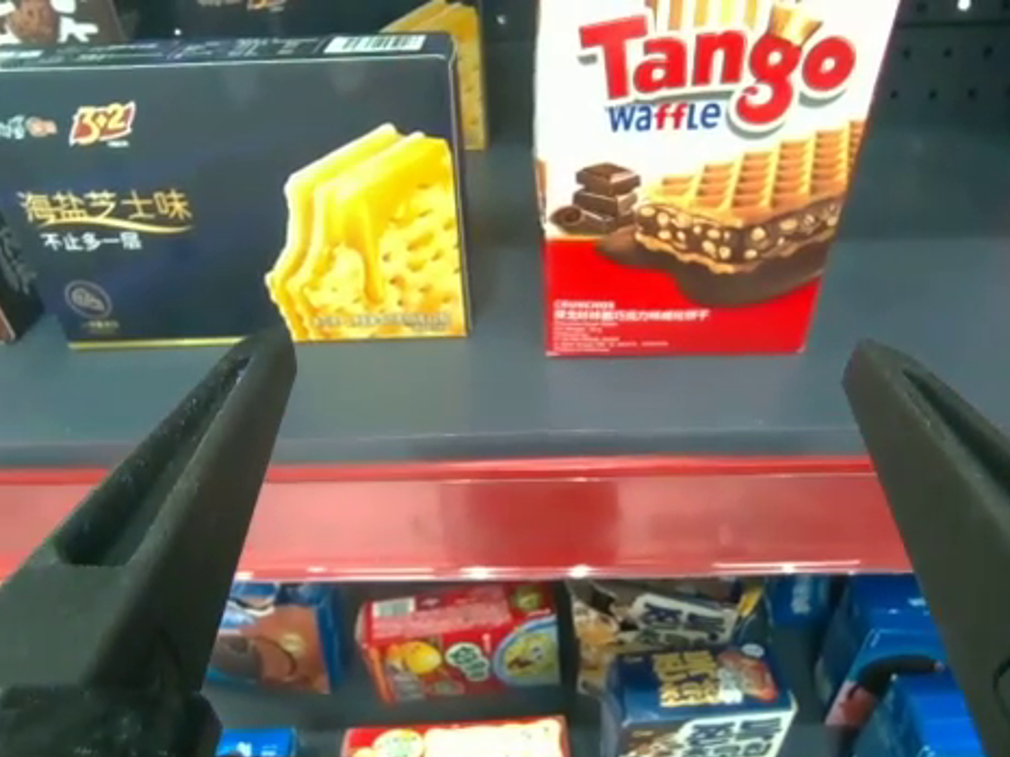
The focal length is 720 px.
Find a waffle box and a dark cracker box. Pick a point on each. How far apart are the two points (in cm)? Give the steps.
Waffle box: at (709, 163), depth ≈ 22.3 cm
Dark cracker box: at (211, 196), depth ≈ 24.5 cm
Difference in the image plane ≈ 16.4 cm
Depth difference = 24.5 - 22.3 = 2.2 cm
Total distance = √(difference in the image plane² + depth difference²) = √(16.4² + 2.2²) = 16.5 cm
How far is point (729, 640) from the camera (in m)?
0.480
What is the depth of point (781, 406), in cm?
24.4
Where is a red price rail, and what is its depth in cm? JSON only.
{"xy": [536, 499], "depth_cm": 23.0}
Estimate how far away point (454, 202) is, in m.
0.245
